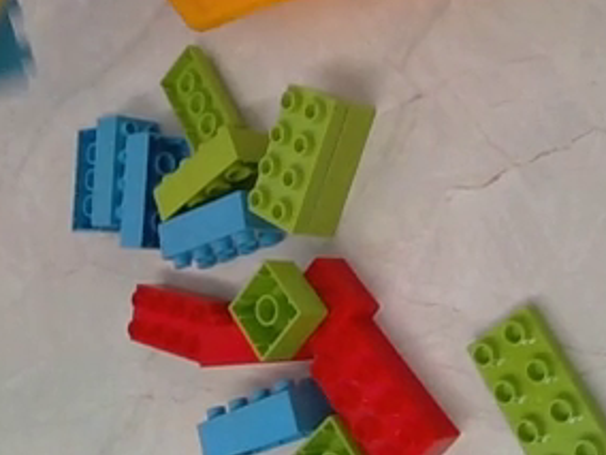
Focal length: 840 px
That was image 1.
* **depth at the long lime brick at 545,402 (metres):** 0.32
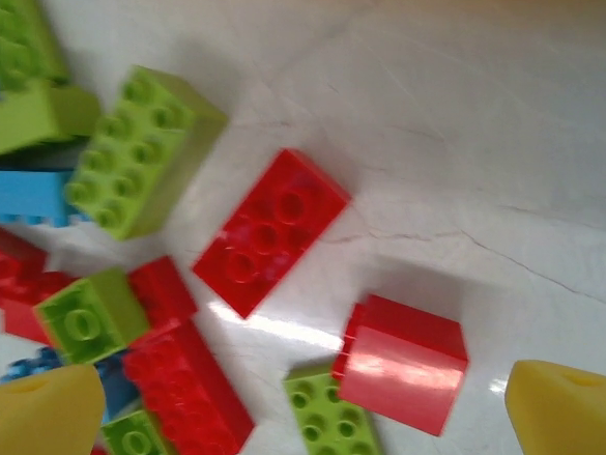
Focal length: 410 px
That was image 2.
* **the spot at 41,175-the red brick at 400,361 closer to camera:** red brick at 400,361
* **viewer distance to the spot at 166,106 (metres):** 0.15
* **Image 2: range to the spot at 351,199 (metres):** 0.16
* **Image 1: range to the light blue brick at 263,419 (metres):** 0.38
